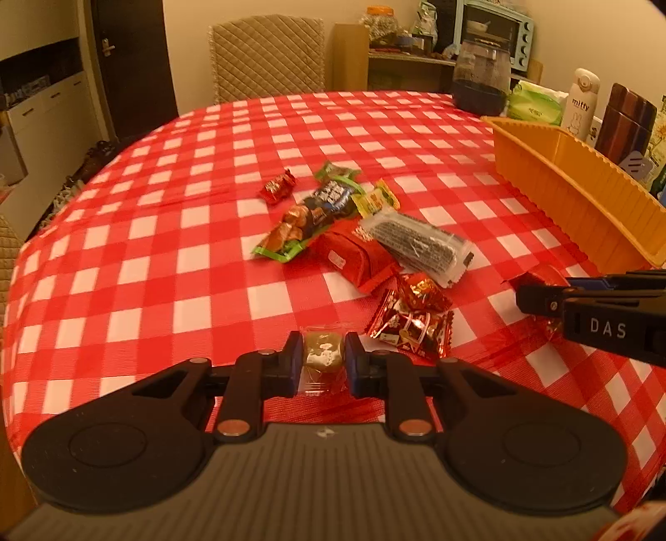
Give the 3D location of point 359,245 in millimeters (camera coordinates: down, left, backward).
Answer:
(-11, -24, -207)

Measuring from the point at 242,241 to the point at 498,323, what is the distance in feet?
0.670

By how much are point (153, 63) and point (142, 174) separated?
8.850 feet

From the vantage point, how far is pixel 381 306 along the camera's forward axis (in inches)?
7.29

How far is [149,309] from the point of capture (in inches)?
7.72

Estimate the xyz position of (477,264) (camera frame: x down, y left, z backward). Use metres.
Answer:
(0.001, -0.123, -0.229)

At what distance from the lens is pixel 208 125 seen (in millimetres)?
459

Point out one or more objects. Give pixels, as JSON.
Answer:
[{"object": "small clear-wrapped pale candy", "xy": [323, 354]}]

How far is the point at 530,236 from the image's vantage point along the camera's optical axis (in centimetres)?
25.6

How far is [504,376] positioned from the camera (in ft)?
0.520

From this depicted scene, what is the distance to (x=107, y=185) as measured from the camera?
0.332m

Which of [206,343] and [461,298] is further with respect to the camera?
[461,298]

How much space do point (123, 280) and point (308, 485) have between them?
0.235 metres

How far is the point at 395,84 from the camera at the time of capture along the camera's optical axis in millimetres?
1287

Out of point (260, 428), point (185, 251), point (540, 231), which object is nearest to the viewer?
point (260, 428)

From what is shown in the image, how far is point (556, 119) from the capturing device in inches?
19.53

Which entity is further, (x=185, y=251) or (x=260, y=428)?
(x=185, y=251)

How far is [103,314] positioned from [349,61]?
1187mm
